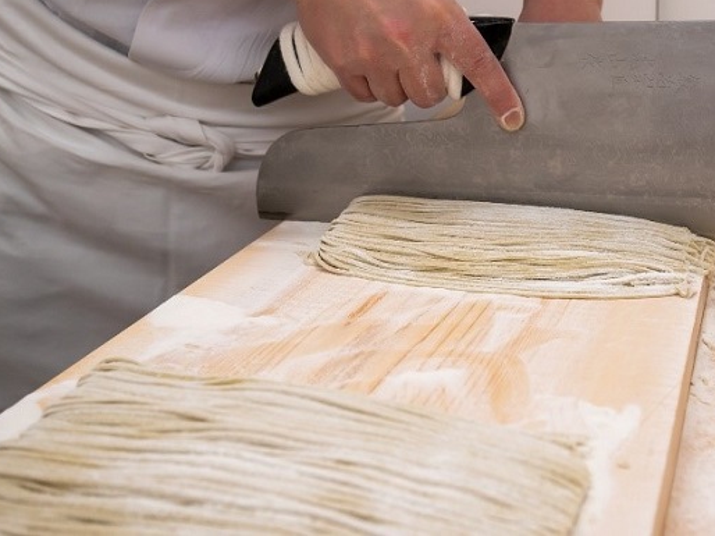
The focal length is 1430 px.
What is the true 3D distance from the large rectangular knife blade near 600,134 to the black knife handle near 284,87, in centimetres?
Estimated: 19.1 cm.

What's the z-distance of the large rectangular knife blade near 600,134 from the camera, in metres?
Somewhere near 0.816 m.

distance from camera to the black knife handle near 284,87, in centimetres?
Somewhere near 84.9 cm.

